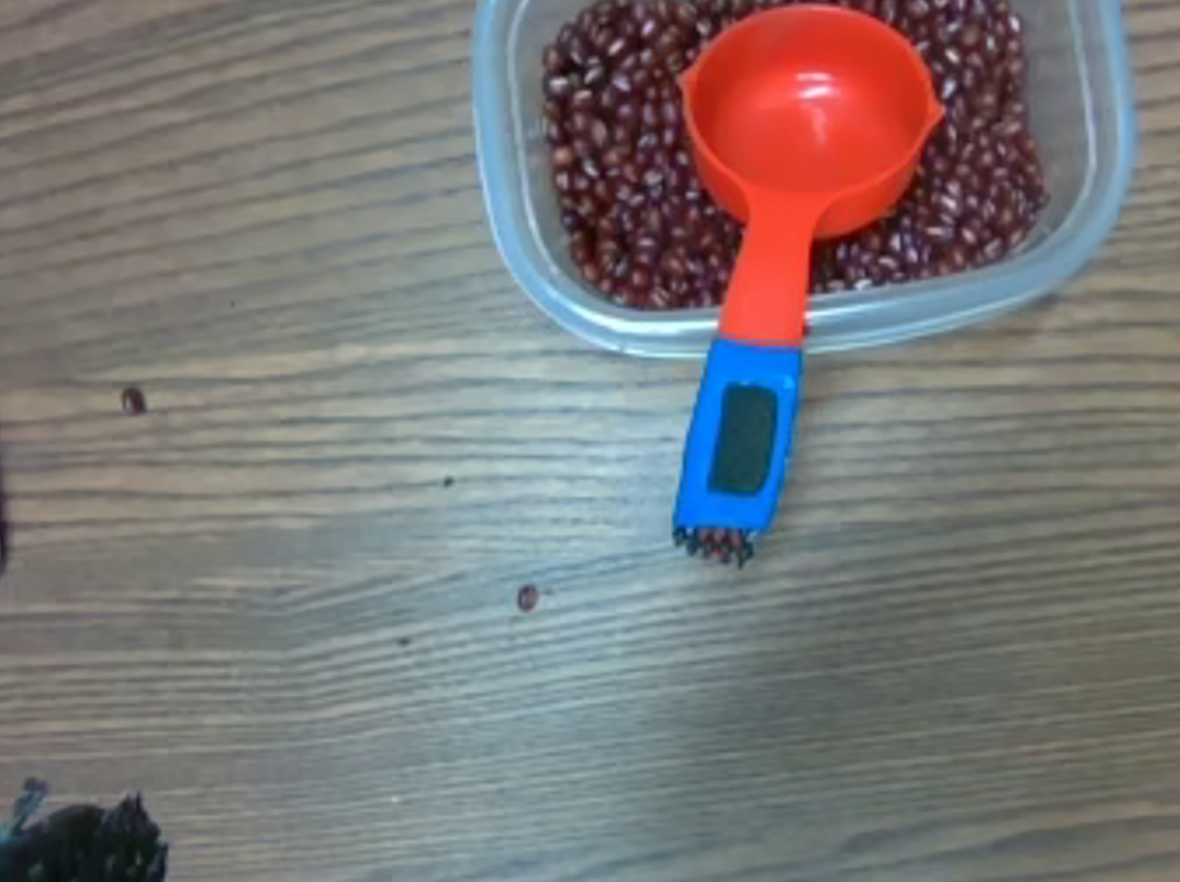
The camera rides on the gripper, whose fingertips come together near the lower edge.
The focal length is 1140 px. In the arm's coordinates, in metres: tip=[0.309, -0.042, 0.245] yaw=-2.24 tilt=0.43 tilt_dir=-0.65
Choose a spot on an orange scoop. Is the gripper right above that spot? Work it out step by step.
Orange scoop: pixel (810, 103)
Where the gripper would land: (729, 566)
Error right in the image ~ 0.022 m
Error up in the image ~ 0.132 m
Image right, in the arm's axes = (cos(yaw), sin(yaw)) = (cos(-2.24), sin(-2.24)) = (-0.620, -0.784)
Image up, in the arm's axes = (-sin(yaw), cos(yaw)) = (0.784, -0.620)
Move = error right * image right + error up * image up = 0.022 * (-0.620, -0.784) + 0.132 * (0.784, -0.620) = (0.090, -0.099) m
Target = tip + move = (0.309, -0.042) + (0.090, -0.099) = (0.399, -0.141) m
Length of the move = sqrt(0.090**2 + (-0.099)**2) = 0.134 m
Lined up (within 0.02 m)? 0.134 >= 0.02, so no
